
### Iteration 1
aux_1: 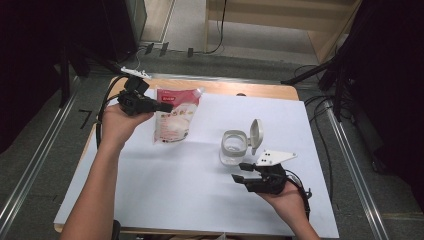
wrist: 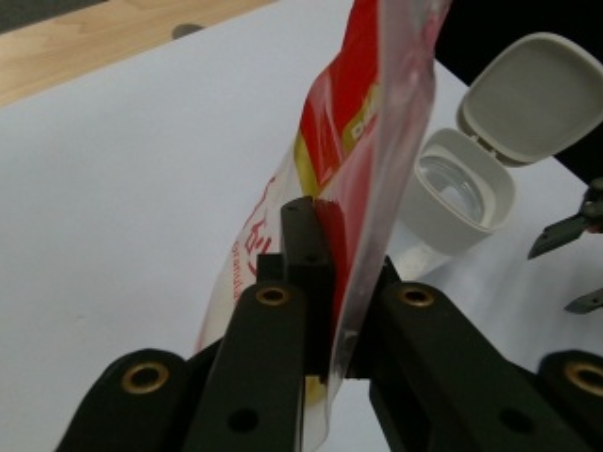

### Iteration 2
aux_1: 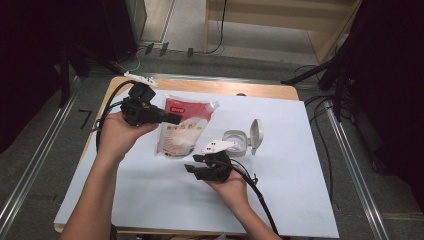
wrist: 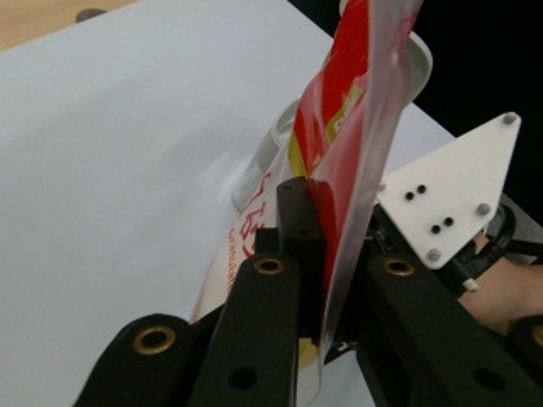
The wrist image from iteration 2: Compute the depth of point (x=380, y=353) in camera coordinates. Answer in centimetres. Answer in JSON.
{"result_cm": 7.3}

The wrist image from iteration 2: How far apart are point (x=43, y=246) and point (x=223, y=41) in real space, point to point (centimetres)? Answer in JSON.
{"result_cm": 31.2}

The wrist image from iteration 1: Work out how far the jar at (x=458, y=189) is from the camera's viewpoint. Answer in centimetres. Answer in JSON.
{"result_cm": 31.8}

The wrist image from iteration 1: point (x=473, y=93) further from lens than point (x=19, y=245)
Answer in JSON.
{"result": true}

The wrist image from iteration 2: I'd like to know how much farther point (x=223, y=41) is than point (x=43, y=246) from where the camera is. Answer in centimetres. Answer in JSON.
{"result_cm": 18.1}

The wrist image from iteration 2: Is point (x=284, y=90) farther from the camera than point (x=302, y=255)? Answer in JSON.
{"result": true}

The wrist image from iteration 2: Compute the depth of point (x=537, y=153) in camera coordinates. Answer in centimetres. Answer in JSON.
{"result_cm": 120.2}

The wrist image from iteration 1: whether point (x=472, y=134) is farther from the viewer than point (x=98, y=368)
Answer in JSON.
{"result": true}

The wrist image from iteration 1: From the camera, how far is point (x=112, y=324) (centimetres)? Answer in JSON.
{"result_cm": 24.4}

